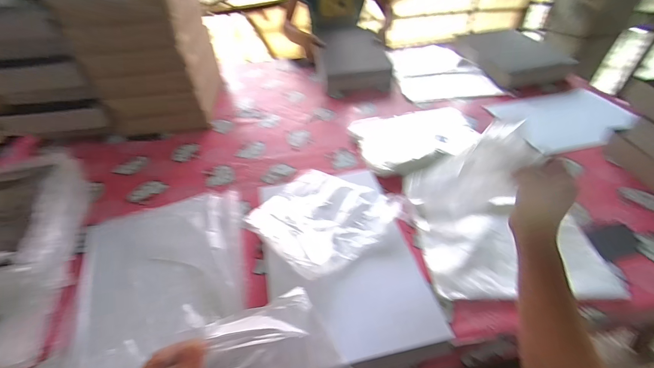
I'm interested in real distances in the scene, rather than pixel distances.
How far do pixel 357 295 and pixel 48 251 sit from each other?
0.509 metres

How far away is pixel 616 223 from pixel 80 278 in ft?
3.467

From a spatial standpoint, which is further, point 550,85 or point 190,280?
point 550,85

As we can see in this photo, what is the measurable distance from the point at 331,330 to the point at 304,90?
0.884m

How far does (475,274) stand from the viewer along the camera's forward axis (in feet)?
1.849

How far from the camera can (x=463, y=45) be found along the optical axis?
1310 millimetres

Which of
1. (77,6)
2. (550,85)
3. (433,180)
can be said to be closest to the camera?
(433,180)

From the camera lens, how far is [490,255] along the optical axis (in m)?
0.592

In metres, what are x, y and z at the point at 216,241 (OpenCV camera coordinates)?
(-0.214, 0.112, 0.600)

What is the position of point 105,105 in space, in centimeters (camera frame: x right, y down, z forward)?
(-62.1, -22.0, 87.0)

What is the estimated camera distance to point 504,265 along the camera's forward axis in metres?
0.571

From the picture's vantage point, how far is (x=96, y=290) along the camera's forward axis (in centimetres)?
56.9

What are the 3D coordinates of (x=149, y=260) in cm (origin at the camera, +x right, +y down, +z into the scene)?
(-35.2, 15.2, 61.6)

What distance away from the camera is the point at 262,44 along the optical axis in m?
1.854

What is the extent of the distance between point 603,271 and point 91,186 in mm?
1109

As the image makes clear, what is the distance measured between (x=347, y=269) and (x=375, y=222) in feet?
0.384

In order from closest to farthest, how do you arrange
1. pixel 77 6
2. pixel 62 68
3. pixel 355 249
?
pixel 355 249
pixel 77 6
pixel 62 68

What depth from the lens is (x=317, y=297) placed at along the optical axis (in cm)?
48.1

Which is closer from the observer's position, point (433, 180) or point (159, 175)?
point (433, 180)

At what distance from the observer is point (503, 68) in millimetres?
1130

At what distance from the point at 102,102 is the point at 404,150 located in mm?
845

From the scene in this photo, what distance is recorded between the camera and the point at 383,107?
1.045 m

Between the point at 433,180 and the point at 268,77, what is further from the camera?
the point at 268,77
